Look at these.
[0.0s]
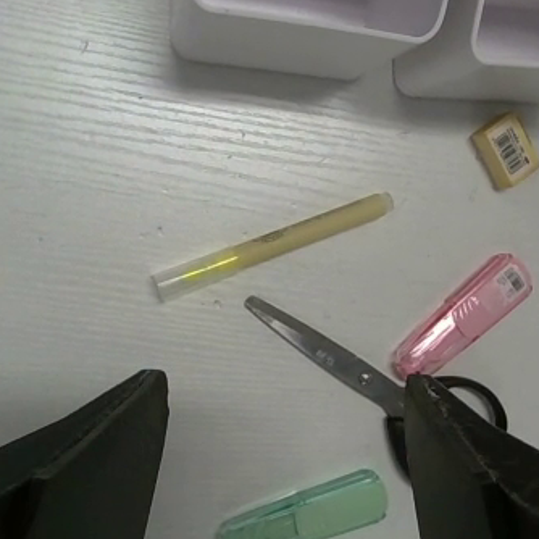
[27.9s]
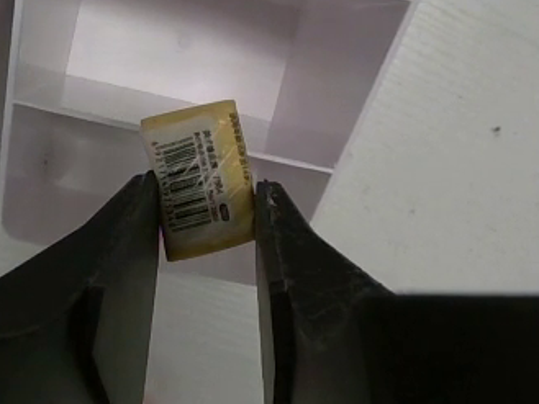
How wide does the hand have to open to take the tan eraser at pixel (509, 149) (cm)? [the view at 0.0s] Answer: 2.5 cm.
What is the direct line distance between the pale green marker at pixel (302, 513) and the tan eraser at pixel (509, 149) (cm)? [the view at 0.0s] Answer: 21.0 cm.
